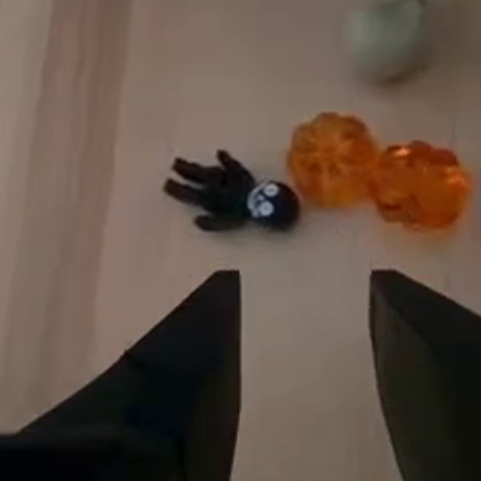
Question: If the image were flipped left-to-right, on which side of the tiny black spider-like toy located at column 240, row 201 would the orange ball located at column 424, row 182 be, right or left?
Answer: Left.

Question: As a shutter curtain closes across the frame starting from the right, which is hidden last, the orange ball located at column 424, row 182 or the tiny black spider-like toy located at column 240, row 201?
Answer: The tiny black spider-like toy.

